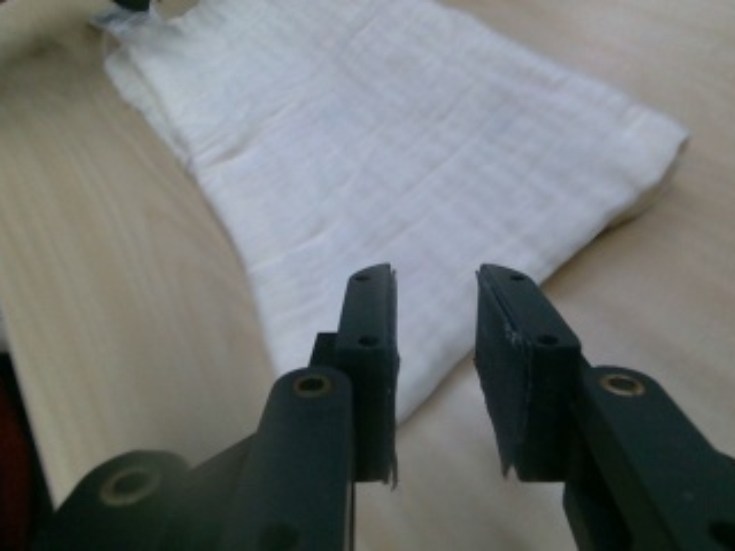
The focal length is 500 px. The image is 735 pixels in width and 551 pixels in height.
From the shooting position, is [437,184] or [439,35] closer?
[437,184]

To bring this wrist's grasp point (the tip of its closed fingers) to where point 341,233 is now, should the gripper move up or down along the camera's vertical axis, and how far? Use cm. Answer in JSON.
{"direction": "up", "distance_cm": 2.2}

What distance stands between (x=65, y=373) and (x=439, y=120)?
17.1cm

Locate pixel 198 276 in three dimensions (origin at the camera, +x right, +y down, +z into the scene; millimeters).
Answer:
(-63, 0, 192)

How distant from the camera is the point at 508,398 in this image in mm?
79

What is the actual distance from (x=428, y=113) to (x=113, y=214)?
0.146 meters

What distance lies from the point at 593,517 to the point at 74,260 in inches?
8.71

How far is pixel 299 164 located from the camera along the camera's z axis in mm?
212

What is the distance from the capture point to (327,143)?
8.45 inches

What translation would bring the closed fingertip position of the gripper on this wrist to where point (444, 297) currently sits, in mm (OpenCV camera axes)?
(10, 1, 47)

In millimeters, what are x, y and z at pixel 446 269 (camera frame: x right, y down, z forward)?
(26, -2, 163)

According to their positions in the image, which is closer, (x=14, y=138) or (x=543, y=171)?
(x=543, y=171)

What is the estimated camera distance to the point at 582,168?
171 mm

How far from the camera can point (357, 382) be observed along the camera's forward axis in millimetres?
72

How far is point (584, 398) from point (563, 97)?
0.528 feet

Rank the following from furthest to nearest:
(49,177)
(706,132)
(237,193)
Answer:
1. (49,177)
2. (237,193)
3. (706,132)

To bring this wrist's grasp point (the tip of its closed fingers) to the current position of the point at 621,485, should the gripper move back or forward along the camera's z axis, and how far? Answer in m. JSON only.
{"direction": "back", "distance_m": 0.058}

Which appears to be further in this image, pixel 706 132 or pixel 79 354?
pixel 79 354

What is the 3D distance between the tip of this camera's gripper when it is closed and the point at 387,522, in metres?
0.059

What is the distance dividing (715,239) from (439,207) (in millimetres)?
87

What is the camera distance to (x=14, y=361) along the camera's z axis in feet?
0.639

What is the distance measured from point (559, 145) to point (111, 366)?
179 millimetres

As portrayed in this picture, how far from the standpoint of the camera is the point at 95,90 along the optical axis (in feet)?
0.982

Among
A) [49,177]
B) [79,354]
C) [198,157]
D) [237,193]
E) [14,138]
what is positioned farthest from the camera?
[14,138]

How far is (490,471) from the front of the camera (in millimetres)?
127

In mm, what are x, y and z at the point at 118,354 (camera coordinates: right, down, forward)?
(-89, 28, 182)

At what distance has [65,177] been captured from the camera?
255 millimetres
